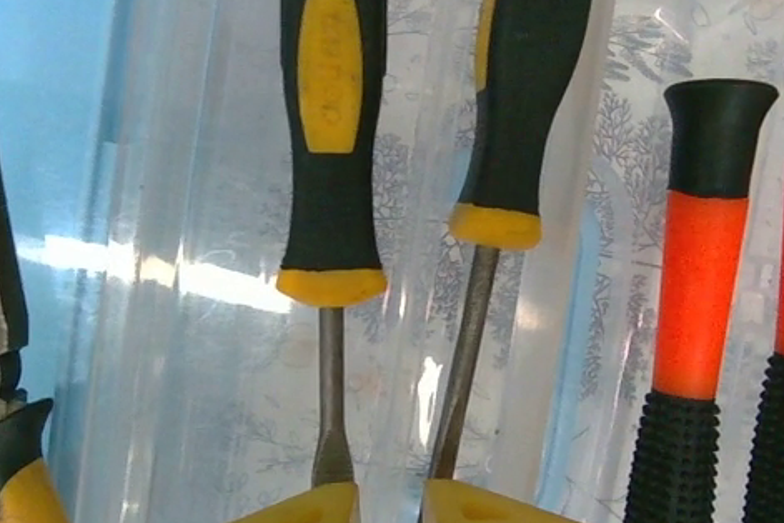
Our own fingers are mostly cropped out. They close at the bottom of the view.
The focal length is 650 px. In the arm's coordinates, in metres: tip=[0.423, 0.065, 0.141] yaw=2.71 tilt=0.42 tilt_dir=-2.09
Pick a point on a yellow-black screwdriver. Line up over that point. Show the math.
Yellow-black screwdriver: at (531, 49)
Spot straight below the gripper: (373, 362)
Gap right in the image ≈ 0.021 m
Gap up in the image ≈ 0.067 m
Image right, in the arm's axes = (cos(yaw), sin(yaw)) = (cos(2.71), sin(2.71)) = (-0.908, 0.418)
Image up, in the arm's axes = (-sin(yaw), cos(yaw)) = (-0.418, -0.908)
Move = gap right × image right + gap up × image up = 0.021 × (-0.908, 0.418) + 0.067 × (-0.418, -0.908) = (-0.047, -0.052) m
New position = tip + move = (0.423, 0.065) + (-0.047, -0.052) = (0.376, 0.013) m
Length of the move = √((-0.047)² + (-0.052)²) = 0.070 m
Already lined up (within 0.02 m)? 0.070 ≥ 0.02, so no
